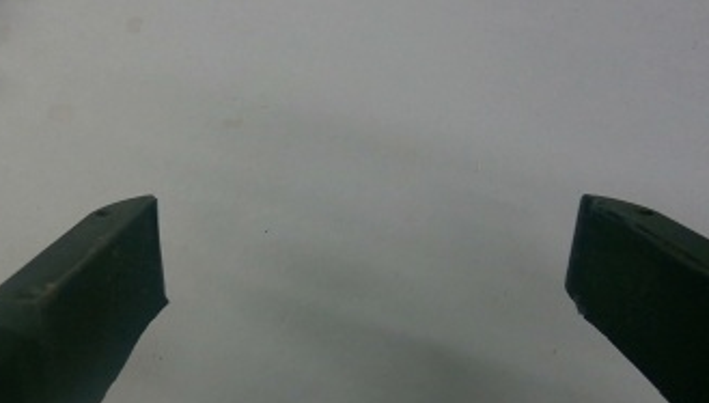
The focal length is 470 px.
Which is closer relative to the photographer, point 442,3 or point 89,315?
point 89,315

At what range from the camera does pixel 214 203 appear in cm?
14.2

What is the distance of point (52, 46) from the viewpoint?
16.0cm

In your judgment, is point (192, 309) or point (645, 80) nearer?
point (192, 309)

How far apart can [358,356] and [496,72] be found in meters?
0.110

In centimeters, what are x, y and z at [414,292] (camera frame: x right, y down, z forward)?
(1.7, 2.6, 13.7)

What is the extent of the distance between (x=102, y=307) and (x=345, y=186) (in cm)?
8.8

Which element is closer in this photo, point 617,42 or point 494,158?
point 494,158

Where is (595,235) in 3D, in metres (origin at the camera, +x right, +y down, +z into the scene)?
(0.045, 0.006, 0.091)

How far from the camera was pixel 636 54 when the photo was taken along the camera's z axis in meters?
0.179

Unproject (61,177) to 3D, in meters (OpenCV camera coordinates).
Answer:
(-0.093, -0.007, 0.141)

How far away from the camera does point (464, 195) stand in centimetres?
15.0

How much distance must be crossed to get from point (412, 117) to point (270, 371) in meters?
0.092

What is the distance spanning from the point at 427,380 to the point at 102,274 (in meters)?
0.090

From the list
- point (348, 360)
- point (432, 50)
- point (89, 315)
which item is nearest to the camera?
point (89, 315)

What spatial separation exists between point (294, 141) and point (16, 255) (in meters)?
0.090

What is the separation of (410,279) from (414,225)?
17 mm

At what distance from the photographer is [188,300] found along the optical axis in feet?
0.426

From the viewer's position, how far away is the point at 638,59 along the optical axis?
17.8 cm

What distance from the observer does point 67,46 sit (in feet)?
0.526

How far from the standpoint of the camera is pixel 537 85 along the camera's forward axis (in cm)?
16.9

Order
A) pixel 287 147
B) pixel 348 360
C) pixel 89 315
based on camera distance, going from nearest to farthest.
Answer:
pixel 89 315, pixel 348 360, pixel 287 147

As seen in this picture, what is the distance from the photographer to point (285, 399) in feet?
0.402
